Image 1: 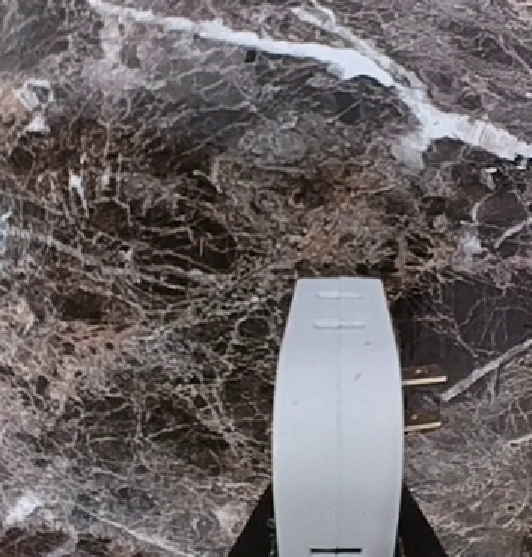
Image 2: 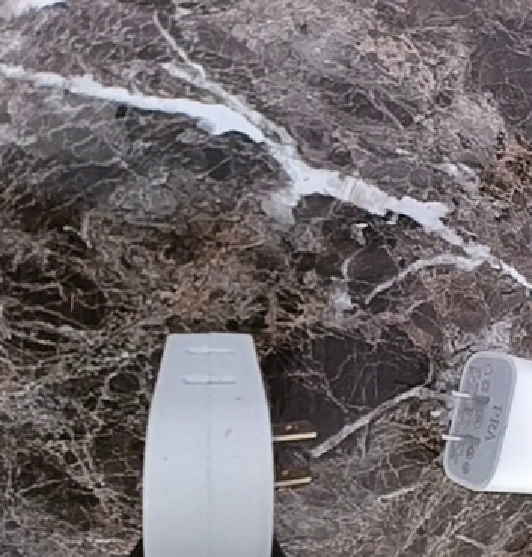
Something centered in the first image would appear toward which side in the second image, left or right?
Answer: Left
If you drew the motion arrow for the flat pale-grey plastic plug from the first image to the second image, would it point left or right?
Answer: Left
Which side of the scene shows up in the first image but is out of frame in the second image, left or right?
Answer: Left
